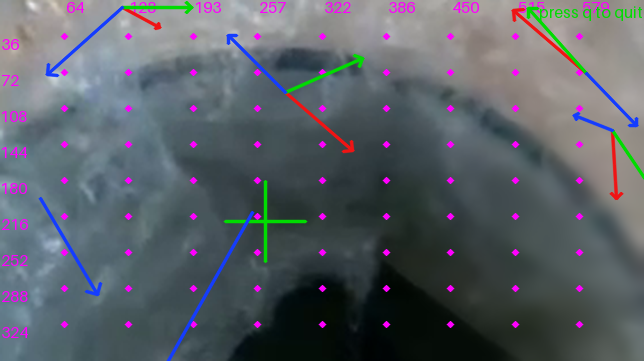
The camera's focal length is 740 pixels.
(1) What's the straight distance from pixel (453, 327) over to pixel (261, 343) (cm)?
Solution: Around 2.1 centimeters.
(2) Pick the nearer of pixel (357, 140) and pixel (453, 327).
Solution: Pixel (453, 327).
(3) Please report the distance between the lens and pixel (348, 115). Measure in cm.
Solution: Around 10.8 centimeters.
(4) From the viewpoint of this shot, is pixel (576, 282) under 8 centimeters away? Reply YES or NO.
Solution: NO.
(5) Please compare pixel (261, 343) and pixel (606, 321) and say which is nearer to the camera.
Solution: Pixel (261, 343).
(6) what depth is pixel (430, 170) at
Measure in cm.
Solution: Around 10.8 centimeters.
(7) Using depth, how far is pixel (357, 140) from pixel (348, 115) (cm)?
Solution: Around 0.4 centimeters.
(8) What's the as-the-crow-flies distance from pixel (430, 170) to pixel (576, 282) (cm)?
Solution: Around 2.6 centimeters.
